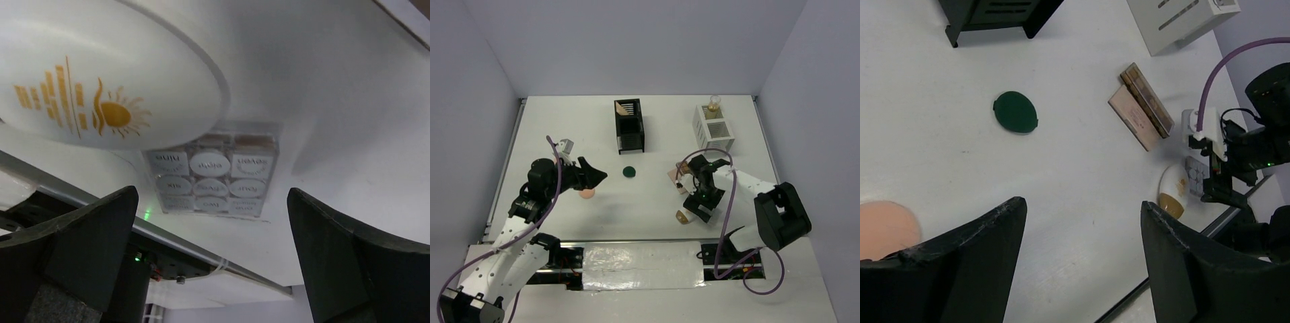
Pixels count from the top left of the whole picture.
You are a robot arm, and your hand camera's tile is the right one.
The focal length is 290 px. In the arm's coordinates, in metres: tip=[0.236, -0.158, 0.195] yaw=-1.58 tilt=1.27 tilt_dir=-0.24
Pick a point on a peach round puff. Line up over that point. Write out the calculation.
Peach round puff: at (882, 227)
Where the gripper would land: (975, 233)
Gap right in the image ≈ -0.079 m
Gap up in the image ≈ -0.001 m
Image right, in the arm's axes = (cos(yaw), sin(yaw)) = (cos(-1.58), sin(-1.58)) = (-0.009, -1.000)
Image up, in the arm's axes = (-sin(yaw), cos(yaw)) = (1.000, -0.009)
Move = gap right × image right + gap up × image up = -0.079 × (-0.009, -1.000) + (-0.001) × (1.000, -0.009) = (0.000, 0.079) m
Target = tip + move = (0.236, -0.158) + (0.000, 0.079) = (0.236, -0.079) m
Distance to move = √(0.000² + 0.079²) = 0.079 m
Lined up before moving (within 0.02 m)? 0.079 ≥ 0.02, so no
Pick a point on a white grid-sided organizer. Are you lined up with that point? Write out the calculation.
White grid-sided organizer: at (1181, 18)
Where the gripper would land: (975, 233)
Gap right in the image ≈ 0.249 m
Gap up in the image ≈ 0.352 m
Image right, in the arm's axes = (cos(yaw), sin(yaw)) = (cos(-1.58), sin(-1.58)) = (-0.009, -1.000)
Image up, in the arm's axes = (-sin(yaw), cos(yaw)) = (1.000, -0.009)
Move = gap right × image right + gap up × image up = 0.249 × (-0.009, -1.000) + 0.352 × (1.000, -0.009) = (0.350, -0.252) m
Target = tip + move = (0.236, -0.158) + (0.350, -0.252) = (0.586, -0.410) m
Distance to move = √(0.350² + (-0.252)²) = 0.431 m
Lined up (within 0.02 m)? 0.431 ≥ 0.02, so no
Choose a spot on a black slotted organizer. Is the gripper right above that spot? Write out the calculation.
Black slotted organizer: at (997, 11)
Where the gripper would land: (975, 233)
Gap right in the image ≈ -0.024 m, after correcting for the viewing angle (in raw pixels, the point is right of the landing spot)
Gap up in the image ≈ 0.223 m
Image right, in the arm's axes = (cos(yaw), sin(yaw)) = (cos(-1.58), sin(-1.58)) = (-0.009, -1.000)
Image up, in the arm's axes = (-sin(yaw), cos(yaw)) = (1.000, -0.009)
Move = gap right × image right + gap up × image up = -0.024 × (-0.009, -1.000) + 0.223 × (1.000, -0.009) = (0.223, 0.022) m
Target = tip + move = (0.236, -0.158) + (0.223, 0.022) = (0.459, -0.136) m
Distance to move = √(0.223² + 0.022²) = 0.224 m
Lined up (within 0.02 m)? 0.224 ≥ 0.02, so no
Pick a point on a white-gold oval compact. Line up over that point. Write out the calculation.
White-gold oval compact: at (1172, 193)
Where the gripper would land: (975, 233)
Gap right in the image ≈ 0.282 m
Gap up in the image ≈ 0.082 m
Image right, in the arm's axes = (cos(yaw), sin(yaw)) = (cos(-1.58), sin(-1.58)) = (-0.009, -1.000)
Image up, in the arm's axes = (-sin(yaw), cos(yaw)) = (1.000, -0.009)
Move = gap right × image right + gap up × image up = 0.282 × (-0.009, -1.000) + 0.082 × (1.000, -0.009) = (0.079, -0.283) m
Target = tip + move = (0.236, -0.158) + (0.079, -0.283) = (0.315, -0.441) m
Distance to move = √(0.079² + (-0.283)²) = 0.294 m
Lined up before moving (within 0.02 m)? 0.294 ≥ 0.02, so no
